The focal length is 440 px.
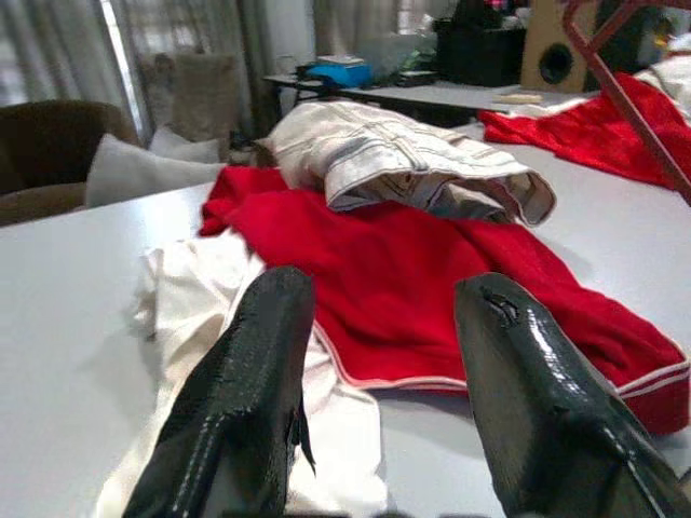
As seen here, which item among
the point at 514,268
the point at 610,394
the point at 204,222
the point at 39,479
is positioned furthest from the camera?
the point at 204,222

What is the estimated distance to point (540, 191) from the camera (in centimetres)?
41.5

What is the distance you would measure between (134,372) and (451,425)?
0.23 metres

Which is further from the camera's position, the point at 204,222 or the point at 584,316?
the point at 204,222

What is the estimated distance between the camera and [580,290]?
324mm

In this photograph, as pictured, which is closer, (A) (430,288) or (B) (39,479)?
(B) (39,479)

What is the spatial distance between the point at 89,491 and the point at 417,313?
0.23 m

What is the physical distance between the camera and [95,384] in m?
0.31

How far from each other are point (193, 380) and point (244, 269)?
27.4cm

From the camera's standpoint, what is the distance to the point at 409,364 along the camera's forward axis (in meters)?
0.29

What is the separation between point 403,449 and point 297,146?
0.30 m

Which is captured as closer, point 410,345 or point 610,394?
point 610,394

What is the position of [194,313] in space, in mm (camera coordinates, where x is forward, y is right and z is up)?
(306, -107, -38)

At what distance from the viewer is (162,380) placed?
0.936 feet

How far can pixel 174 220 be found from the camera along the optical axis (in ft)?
1.91

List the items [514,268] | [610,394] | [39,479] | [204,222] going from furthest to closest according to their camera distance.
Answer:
1. [204,222]
2. [514,268]
3. [39,479]
4. [610,394]

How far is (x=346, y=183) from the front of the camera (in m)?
0.34

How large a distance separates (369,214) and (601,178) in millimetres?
467

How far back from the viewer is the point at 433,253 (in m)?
0.35

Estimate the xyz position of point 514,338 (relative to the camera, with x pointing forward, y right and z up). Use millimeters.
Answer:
(72, 27, -13)

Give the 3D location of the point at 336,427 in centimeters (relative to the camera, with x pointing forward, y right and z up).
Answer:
(24.6, -0.7, -9.5)

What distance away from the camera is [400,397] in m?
0.28

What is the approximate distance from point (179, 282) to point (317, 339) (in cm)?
11.2
